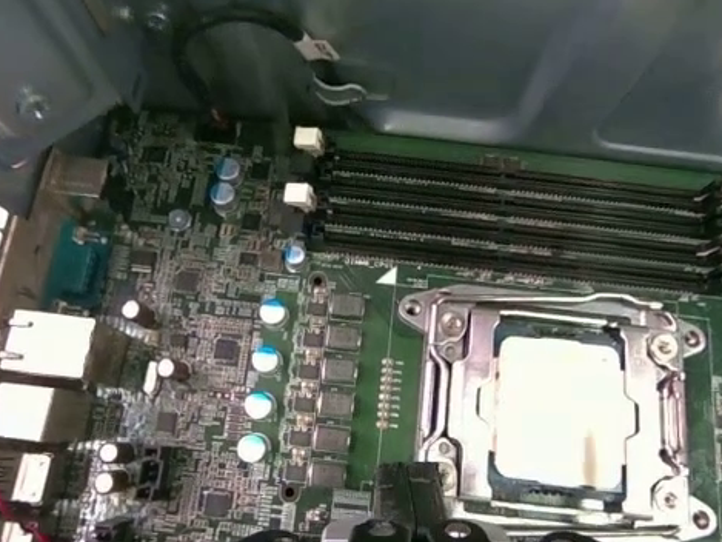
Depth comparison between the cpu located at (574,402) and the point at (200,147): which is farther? the point at (200,147)
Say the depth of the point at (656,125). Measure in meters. 0.200 meters
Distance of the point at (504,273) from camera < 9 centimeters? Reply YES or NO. NO
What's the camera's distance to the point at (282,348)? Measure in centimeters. 20.0 centimeters
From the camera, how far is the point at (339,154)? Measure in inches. 8.4 inches
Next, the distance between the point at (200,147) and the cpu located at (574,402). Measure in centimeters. 15.3 centimeters
